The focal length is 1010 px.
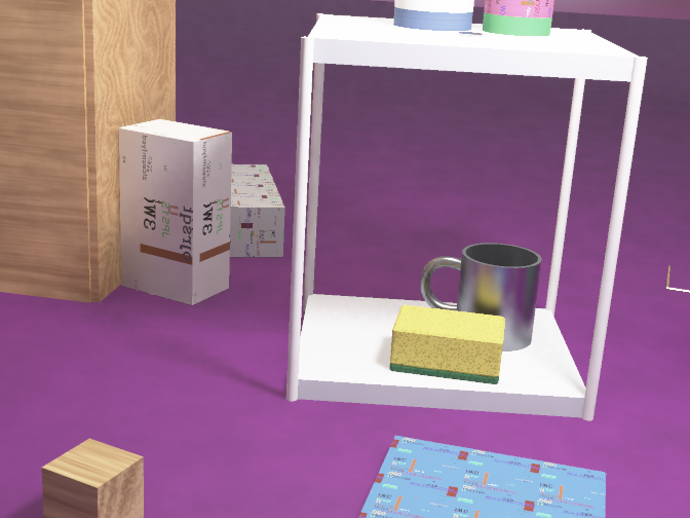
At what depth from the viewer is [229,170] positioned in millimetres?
1004

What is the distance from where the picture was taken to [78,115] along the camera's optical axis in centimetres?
93.1

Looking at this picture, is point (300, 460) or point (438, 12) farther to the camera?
point (438, 12)

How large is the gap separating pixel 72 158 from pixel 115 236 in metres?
0.102

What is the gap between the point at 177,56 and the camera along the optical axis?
2.741 metres

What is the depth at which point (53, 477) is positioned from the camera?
60.8 cm

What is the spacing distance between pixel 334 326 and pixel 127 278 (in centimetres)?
24.3

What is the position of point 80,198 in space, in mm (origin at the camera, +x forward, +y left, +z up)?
(956, 252, 57)

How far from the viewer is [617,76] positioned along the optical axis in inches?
28.59

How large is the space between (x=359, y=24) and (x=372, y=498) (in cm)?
39.9

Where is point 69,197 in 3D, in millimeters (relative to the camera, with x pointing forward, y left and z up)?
(958, 263, 58)

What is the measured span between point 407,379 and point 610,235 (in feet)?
0.651

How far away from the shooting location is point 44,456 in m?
0.707

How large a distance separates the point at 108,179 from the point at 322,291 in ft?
0.814

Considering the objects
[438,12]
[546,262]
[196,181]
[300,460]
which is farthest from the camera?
[546,262]

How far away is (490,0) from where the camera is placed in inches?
32.61

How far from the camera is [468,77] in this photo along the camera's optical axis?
2656 mm

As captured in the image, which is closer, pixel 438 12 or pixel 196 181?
pixel 438 12

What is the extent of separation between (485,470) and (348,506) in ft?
0.336

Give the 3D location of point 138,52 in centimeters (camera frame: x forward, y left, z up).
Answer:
(101.9, 21.0, 20.9)

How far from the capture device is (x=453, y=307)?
919 mm

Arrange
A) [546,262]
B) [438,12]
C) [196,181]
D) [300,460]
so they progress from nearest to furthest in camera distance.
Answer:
[300,460] < [438,12] < [196,181] < [546,262]
